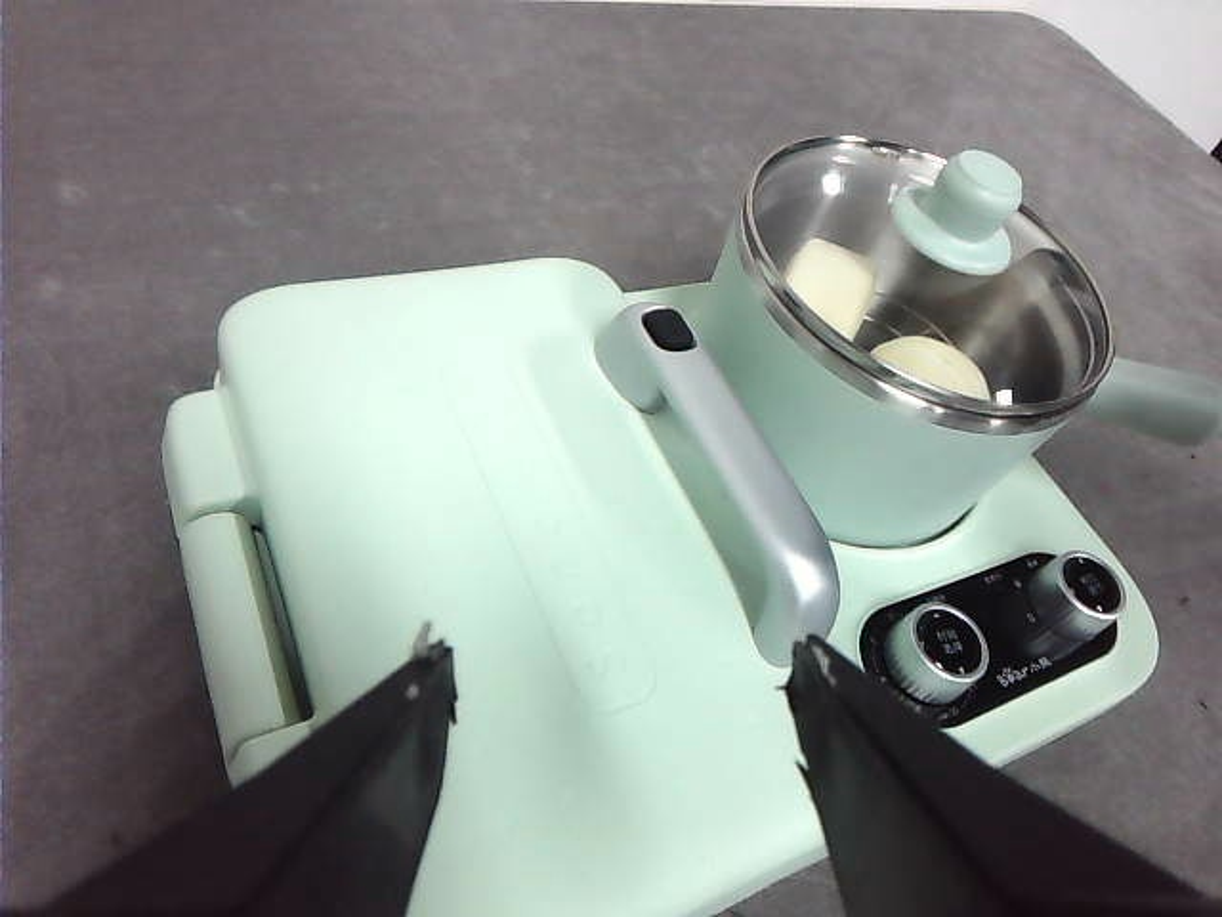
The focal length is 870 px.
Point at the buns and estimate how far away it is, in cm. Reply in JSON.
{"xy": [835, 283], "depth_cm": 36.0}
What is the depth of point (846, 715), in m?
0.10
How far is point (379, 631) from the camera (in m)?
0.26
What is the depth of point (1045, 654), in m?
0.36
